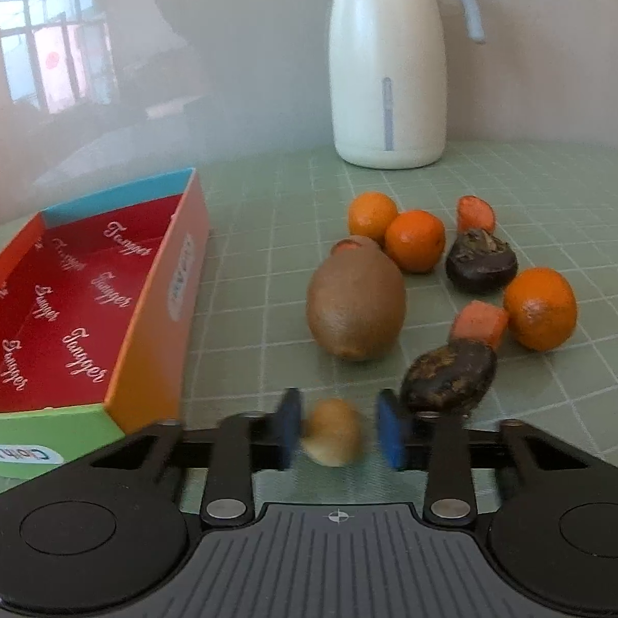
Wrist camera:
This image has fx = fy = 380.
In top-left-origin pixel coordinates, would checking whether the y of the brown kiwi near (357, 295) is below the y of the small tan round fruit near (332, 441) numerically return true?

yes

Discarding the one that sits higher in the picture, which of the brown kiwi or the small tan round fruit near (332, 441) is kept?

the small tan round fruit

